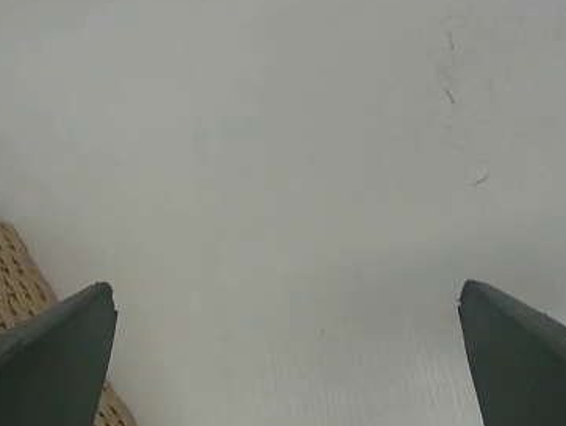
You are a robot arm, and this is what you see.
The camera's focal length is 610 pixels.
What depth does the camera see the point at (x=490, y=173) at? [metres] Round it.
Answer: Its depth is about 0.43 m.
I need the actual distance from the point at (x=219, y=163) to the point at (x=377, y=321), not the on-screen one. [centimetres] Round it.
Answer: Somewhere around 19 cm.
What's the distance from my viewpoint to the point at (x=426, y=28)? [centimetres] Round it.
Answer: Depth: 47 cm.
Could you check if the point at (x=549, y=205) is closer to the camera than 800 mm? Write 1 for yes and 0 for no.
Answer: 1
